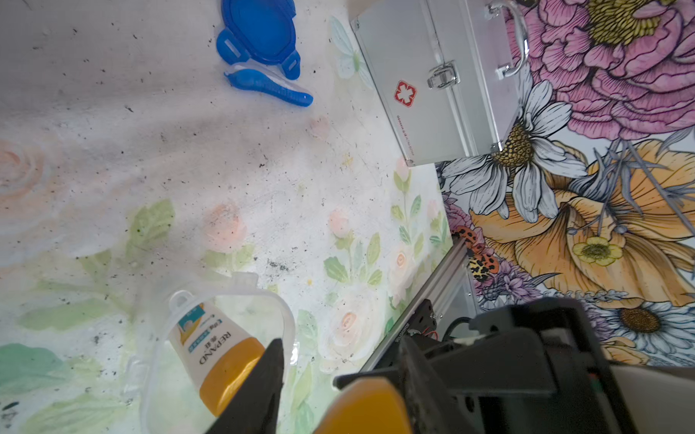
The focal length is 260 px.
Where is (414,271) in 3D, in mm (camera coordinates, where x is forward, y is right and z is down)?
(515, 131, 100)

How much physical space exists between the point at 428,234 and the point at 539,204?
0.747ft

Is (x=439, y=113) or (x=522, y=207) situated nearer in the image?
(x=439, y=113)

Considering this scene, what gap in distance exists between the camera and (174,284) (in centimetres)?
23.9

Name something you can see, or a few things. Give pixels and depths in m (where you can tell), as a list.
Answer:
- loose blue lid (258, 22): 0.290 m
- blue toothbrush (270, 88): 0.293 m
- open clear cup (278, 304)

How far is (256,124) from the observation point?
11.63 inches

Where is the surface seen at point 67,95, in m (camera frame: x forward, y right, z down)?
(0.191, -0.215, -0.088)

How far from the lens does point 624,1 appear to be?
0.352 metres

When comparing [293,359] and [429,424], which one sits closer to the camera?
[429,424]

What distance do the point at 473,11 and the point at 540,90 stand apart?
22.5cm

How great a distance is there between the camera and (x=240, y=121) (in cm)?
28.1

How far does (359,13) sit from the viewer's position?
41.4 cm

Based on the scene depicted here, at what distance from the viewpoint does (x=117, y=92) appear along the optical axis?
0.211 m

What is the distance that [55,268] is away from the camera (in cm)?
18.8

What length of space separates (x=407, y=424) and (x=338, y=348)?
323 mm

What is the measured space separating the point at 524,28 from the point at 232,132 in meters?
0.387

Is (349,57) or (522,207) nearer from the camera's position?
(349,57)

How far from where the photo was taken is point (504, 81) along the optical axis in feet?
1.308
